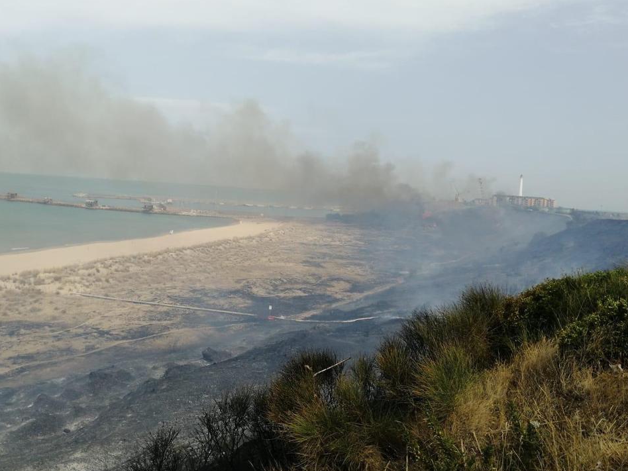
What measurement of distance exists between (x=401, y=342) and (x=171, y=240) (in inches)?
1578

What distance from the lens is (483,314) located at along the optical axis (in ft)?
28.8

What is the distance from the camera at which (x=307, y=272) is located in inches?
1620

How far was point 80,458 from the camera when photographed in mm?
11773

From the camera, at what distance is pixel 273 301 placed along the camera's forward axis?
32.7 m

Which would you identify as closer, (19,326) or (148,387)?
(148,387)

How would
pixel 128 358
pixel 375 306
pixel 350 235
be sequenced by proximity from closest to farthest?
pixel 128 358 → pixel 375 306 → pixel 350 235

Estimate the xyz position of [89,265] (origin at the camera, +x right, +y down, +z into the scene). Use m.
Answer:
(-14.87, 1.98, 35.08)

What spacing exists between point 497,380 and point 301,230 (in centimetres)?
5667

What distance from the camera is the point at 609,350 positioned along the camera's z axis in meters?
6.21

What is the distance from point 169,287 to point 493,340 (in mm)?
28134

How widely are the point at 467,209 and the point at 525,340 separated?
71.6 metres

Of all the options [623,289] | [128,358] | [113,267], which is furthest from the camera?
[113,267]

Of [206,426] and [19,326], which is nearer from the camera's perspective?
[206,426]

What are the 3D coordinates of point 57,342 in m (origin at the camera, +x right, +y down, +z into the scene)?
(-10.99, 4.58, 22.83)

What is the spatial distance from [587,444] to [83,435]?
12395 millimetres

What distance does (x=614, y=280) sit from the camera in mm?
8196

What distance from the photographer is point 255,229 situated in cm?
5941

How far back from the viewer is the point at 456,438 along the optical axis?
484 centimetres

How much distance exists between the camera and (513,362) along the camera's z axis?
6765 mm

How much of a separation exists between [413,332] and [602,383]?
4.51m

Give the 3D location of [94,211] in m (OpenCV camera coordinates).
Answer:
(-24.42, -2.64, 58.88)

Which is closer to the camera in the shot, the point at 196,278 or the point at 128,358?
the point at 128,358
